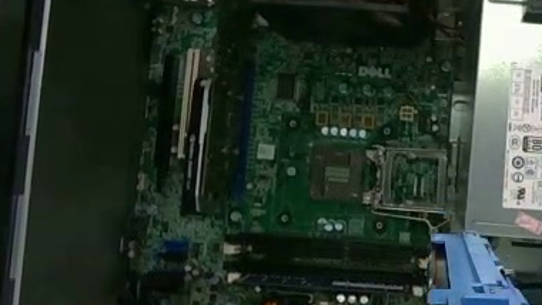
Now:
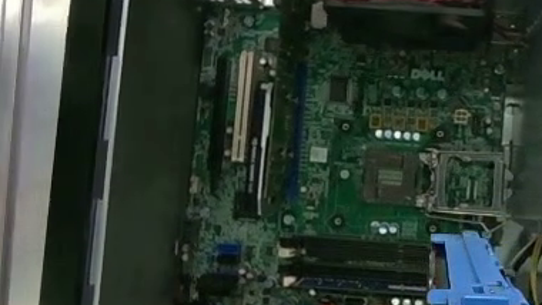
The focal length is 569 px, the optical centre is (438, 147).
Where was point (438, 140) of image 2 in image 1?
[385, 137]
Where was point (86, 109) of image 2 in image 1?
[6, 104]
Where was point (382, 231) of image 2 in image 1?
[329, 228]
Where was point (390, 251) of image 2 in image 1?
[336, 248]
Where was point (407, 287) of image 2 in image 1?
[352, 283]
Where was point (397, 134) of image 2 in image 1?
[343, 131]
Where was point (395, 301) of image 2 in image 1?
[341, 298]
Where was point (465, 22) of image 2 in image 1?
[400, 18]
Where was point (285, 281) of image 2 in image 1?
[230, 277]
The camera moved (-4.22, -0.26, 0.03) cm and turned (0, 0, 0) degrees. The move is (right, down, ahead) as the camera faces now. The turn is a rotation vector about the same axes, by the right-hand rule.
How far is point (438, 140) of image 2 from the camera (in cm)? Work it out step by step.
Match in image 1: (385, 137)
Lens distortion: small
With the camera's turn undone = (385, 137) rotated by (0, 0, 0) degrees = (385, 137)
Shift in x = 385 - 438 = -53 px
Pixels from centre = 385 - 438 = -53 px
Depth = (focal length * move right - pixels from centre * move ahead) / shift = (569 * (-4.22) - (-53) * 0.03) / (-53) = (-2401.18 - (-1.59)) / (-53) = -2399.59 / (-53) = 45.3 cm
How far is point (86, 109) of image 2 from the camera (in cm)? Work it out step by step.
Match in image 1: (6, 104)
Lens distortion: too large to triangulate
Estimated depth ~ 29.0 cm
